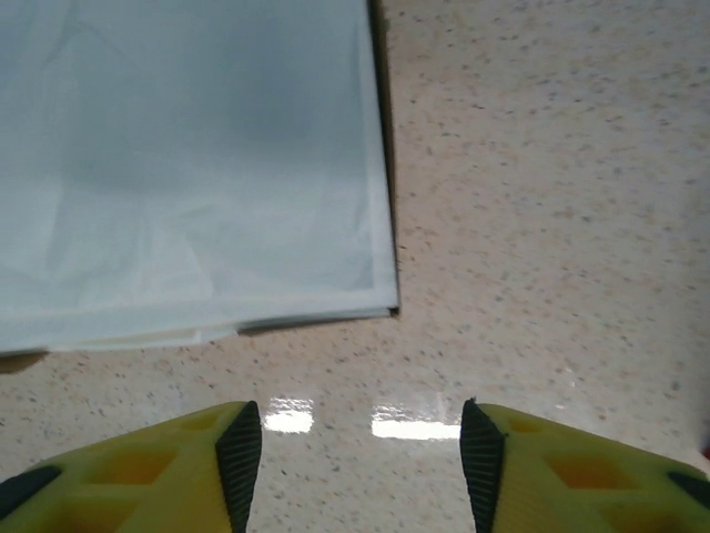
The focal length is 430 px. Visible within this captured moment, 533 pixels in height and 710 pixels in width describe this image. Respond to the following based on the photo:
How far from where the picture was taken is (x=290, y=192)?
0.145 m

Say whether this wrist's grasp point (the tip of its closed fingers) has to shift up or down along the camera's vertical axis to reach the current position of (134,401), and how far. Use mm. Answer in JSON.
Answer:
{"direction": "down", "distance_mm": 36}

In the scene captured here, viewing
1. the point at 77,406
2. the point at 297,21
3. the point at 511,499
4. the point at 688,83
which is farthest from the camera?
the point at 77,406

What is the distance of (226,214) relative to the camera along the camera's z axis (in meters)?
0.146

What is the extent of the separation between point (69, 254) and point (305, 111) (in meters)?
0.095

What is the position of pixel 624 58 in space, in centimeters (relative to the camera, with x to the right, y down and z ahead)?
(12.1, -9.3, 19.2)

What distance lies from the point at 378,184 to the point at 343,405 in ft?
0.424

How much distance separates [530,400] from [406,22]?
0.639 ft

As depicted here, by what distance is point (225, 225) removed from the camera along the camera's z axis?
14.7cm

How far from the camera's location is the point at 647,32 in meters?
0.190

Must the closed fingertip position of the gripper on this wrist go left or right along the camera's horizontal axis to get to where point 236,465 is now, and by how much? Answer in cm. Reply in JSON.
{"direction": "left", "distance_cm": 2.3}

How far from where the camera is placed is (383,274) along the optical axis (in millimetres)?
151

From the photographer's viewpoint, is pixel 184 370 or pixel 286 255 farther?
pixel 184 370

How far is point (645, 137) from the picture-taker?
19.9 cm

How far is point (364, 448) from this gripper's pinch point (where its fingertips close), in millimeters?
152

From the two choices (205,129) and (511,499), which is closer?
(511,499)

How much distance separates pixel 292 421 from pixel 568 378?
0.147m

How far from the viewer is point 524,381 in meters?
0.225

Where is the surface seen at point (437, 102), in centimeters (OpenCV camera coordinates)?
(3.7, -7.4, 19.5)

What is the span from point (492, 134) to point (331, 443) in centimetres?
17.6

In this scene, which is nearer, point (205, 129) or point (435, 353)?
point (205, 129)

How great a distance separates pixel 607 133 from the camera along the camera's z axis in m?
0.199

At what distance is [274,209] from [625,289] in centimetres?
17.9

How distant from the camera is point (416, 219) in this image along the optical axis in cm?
20.6

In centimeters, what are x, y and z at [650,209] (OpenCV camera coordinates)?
(14.3, -2.7, 20.7)

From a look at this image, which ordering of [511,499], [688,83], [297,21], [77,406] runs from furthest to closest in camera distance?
[77,406] → [688,83] → [297,21] → [511,499]

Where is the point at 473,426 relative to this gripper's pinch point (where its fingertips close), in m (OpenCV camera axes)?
(0.022, -0.002, -0.008)
